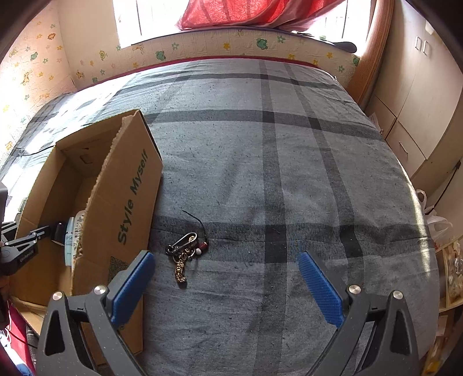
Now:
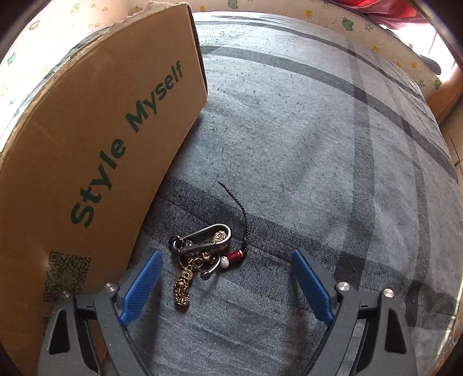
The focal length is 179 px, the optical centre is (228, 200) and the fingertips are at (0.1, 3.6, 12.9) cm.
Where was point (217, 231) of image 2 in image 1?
[189, 236]
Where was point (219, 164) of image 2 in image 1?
[180, 201]
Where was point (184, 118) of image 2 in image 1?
[154, 181]
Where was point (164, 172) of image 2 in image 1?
[152, 213]
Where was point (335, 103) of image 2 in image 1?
[247, 135]
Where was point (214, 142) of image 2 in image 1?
[174, 190]
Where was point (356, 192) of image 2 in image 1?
[266, 189]
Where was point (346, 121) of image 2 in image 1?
[256, 145]
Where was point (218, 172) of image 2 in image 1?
[181, 206]
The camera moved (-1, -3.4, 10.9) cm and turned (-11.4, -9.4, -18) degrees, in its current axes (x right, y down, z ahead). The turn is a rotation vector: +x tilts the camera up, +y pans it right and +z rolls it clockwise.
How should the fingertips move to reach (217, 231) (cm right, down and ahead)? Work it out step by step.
In image 1: (189, 236)
Lens distortion: small
Without the rotation = (189, 236) rotated by (11.4, 9.4, 18) degrees = (216, 191)
Parallax in y = 191 - 231 = -40 px
Pixels from centre = 191 - 200 = -9 px
Depth = (focal length * move down - pixels from centre * move ahead) / parallax = (179 * (-3.4) - (-9) * 10.9) / (-40) = (-608.6 - (-98.1)) / (-40) = -510.5 / (-40) = 12.8 cm
Right of the camera = (x - centre x) * depth / focal length = (217 - 228) * 12.8 / 179 = -0.8 cm
Down from the camera = (y - centre y) * depth / focal length = (231 - 200) * 12.8 / 179 = 2.2 cm
From the fingertips = (right, down, depth) - fingertips = (-0.8, 2.2, 12.8) - (0.1, 3.6, 12.9) = (-0.9, -1.4, -0.1) cm
If I closed now, would that point be between the fingertips? maybe
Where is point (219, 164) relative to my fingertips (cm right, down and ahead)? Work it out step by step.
In image 1: (180, 201)
Lens distortion: small
Without the rotation = (180, 201) rotated by (11.4, 9.4, 18) degrees = (217, 156)
Parallax in y = 156 - 164 = -8 px, too small to triangulate
Depth by eye ≈ 15.1 cm
Right of the camera = (x - centre x) * depth / focal length = (219 - 228) * 15.1 / 179 = -0.8 cm
Down from the camera = (y - centre y) * depth / focal length = (164 - 200) * 15.1 / 179 = -3.0 cm
From the fingertips = (right, down, depth) - fingertips = (-0.8, -3.0, 15.1) - (0.1, 3.6, 12.9) = (-0.9, -6.6, 2.2) cm
If I closed now, would that point be between the fingertips? no
